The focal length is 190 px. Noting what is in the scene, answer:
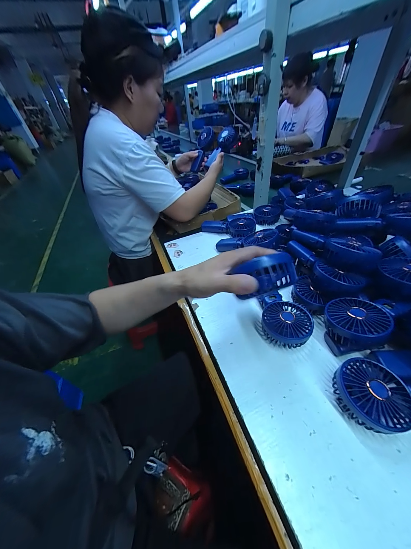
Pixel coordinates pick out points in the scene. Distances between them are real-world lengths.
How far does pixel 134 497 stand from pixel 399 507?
355 mm

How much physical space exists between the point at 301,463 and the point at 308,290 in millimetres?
272

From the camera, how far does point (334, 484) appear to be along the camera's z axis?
0.749 feet

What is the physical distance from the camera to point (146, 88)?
1.938 feet

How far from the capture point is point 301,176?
1077 mm

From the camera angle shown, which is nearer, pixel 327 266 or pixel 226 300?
pixel 327 266

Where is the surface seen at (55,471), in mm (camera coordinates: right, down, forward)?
(-175, 231, 223)

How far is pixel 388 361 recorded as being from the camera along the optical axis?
0.972ft

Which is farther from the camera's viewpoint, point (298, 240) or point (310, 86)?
point (310, 86)

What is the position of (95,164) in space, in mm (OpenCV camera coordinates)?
(-336, -334, 581)

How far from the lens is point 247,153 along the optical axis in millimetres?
1664

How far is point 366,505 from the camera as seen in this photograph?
215 millimetres

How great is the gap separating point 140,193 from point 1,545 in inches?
26.01

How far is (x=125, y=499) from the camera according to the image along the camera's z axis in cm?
29.6

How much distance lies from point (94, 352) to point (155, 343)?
41.9 centimetres

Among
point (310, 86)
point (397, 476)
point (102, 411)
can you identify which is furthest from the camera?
point (310, 86)

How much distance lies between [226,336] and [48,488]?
295 mm

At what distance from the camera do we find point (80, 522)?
244 mm

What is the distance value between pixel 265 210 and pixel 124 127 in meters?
0.510

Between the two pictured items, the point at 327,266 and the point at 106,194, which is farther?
the point at 106,194

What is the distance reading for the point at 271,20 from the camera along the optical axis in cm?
46.0

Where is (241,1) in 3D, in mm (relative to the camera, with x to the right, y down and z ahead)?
(146, -1099, 770)

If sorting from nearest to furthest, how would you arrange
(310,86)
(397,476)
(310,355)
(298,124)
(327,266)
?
1. (397,476)
2. (310,355)
3. (327,266)
4. (310,86)
5. (298,124)
